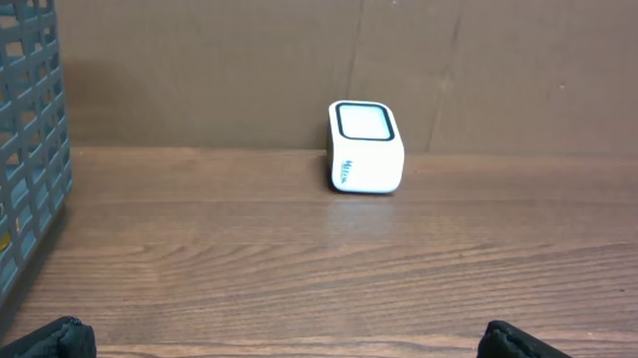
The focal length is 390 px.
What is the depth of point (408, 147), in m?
0.648
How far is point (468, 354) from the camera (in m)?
0.299
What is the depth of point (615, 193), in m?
0.551
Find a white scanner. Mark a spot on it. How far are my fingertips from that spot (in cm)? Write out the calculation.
Where the fingertips would meet: at (274, 340), depth ≈ 9.5 cm
White scanner: at (364, 136), depth ≈ 50.0 cm
Ahead = object depth - fingertip depth = 50.0 - 9.5 = 40.5 cm
Right of the fingertips ≈ 11.1 cm
Down from the fingertips ≈ -11.7 cm
Total distance = √(ahead² + right² + down²) = √(40.5² + 11.1² + (-11.7)²) = 43.6 cm
